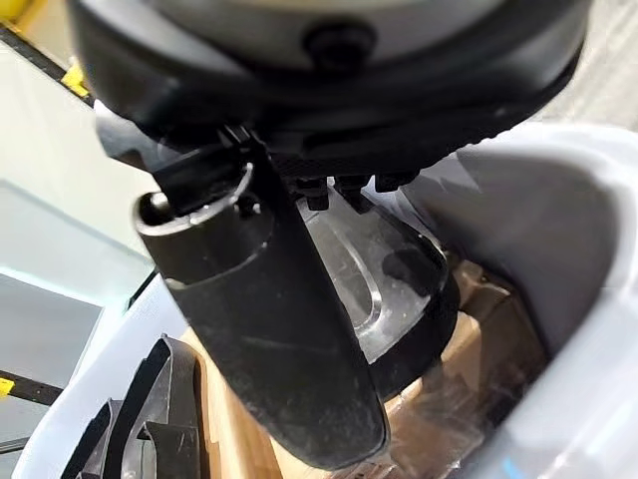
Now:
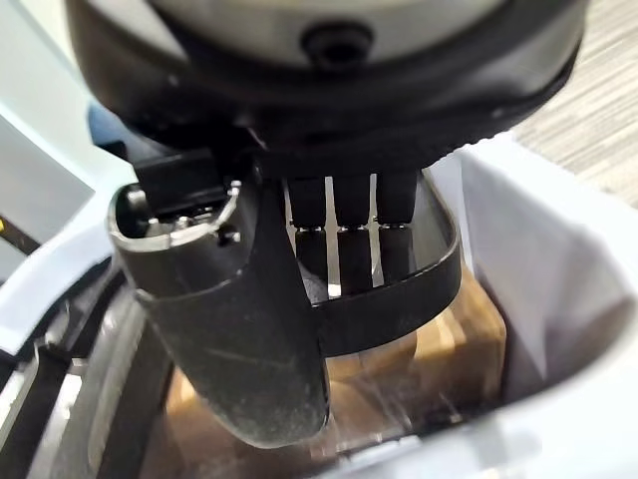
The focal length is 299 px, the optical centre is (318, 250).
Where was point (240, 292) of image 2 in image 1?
on the gripper
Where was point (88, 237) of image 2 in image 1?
[87, 386]
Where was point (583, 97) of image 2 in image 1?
hidden
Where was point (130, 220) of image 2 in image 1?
on the gripper
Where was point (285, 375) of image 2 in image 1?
on the gripper
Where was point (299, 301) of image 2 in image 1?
on the gripper
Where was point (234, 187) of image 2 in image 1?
moved
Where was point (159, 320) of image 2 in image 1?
on the gripper
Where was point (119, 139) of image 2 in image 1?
on the gripper
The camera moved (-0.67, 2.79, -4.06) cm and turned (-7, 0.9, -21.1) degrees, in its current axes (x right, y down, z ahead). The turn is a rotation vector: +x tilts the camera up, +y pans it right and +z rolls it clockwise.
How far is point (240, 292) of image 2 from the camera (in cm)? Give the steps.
In image 1: it moves with the camera, so can't triangulate
Depth by eye ≈ 6.2 cm
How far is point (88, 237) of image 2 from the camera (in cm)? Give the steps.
In image 1: (87, 386)
Lens distortion: small
With the camera's turn undone = (87, 386) rotated by (7, -0.9, 21.1) degrees = (60, 257)
Shift in x = 60 - 88 = -28 px
Pixels from centre = 60 - 318 = -258 px
Depth = (focal length * move right - pixels from centre * move ahead) / shift = (299 * (-0.67) - (-258) * (-4.06)) / (-28) = (-200.33 - 1047.48) / (-28) = -1247.81 / (-28) = 44.6 cm
